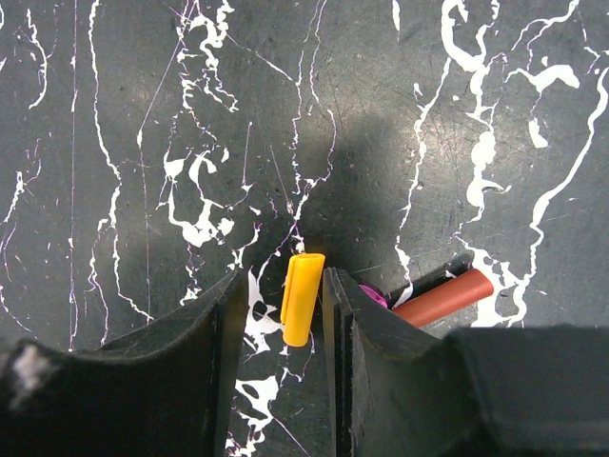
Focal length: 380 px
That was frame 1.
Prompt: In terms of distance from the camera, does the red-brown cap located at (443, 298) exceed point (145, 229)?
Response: no

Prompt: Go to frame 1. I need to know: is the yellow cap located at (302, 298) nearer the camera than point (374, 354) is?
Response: no

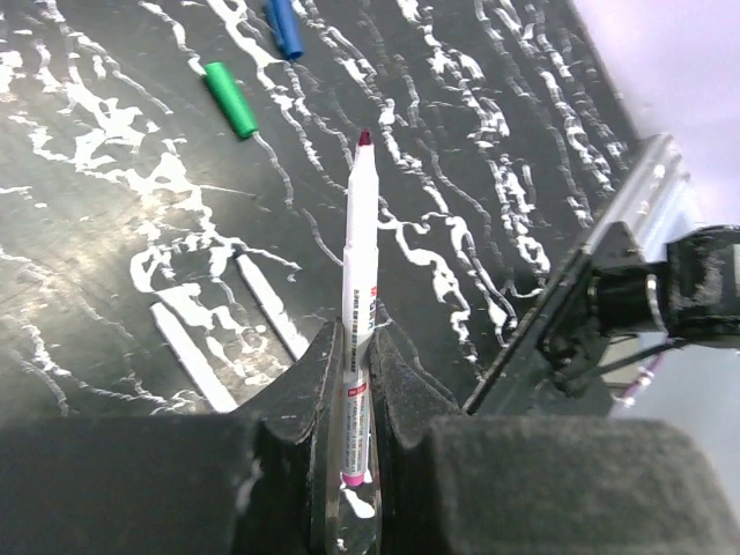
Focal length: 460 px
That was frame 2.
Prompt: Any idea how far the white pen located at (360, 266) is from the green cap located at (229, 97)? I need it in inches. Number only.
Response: 6.9

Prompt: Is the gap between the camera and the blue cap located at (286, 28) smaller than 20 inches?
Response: yes

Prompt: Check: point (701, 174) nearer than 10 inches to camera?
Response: no

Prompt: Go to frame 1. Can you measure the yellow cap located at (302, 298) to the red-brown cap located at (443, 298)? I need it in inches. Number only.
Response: 2.2

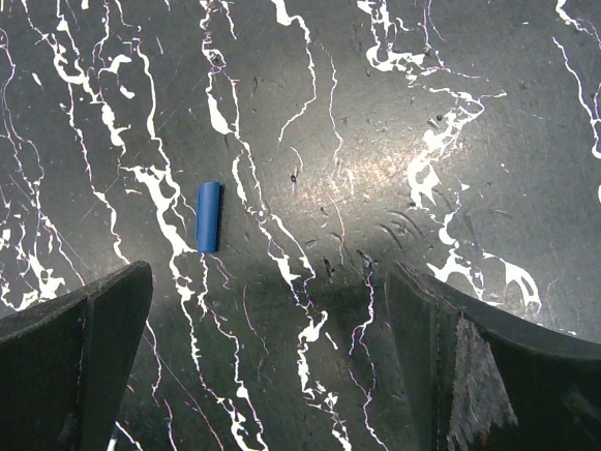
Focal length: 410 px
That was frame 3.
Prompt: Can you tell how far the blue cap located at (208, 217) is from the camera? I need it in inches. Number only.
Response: 9.3

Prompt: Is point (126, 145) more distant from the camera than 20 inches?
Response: no

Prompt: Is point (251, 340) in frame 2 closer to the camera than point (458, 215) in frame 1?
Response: no

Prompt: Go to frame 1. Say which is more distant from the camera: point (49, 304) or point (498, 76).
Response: point (49, 304)

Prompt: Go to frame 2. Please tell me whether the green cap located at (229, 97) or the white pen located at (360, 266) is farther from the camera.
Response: green cap

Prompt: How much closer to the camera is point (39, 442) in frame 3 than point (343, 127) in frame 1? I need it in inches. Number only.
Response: 2.8

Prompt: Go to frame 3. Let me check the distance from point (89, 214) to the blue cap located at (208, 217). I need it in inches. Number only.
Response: 3.4

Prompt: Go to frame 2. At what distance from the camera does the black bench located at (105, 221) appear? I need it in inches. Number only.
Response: 8.7

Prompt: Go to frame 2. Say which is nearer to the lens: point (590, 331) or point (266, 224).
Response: point (266, 224)

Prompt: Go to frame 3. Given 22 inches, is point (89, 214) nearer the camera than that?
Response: yes

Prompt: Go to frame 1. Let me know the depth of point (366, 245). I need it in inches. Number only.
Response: 6.2

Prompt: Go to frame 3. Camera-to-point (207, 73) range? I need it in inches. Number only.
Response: 9.7

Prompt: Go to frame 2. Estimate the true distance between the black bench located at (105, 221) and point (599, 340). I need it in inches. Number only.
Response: 16.3

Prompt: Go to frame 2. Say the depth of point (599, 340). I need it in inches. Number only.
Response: 16.8

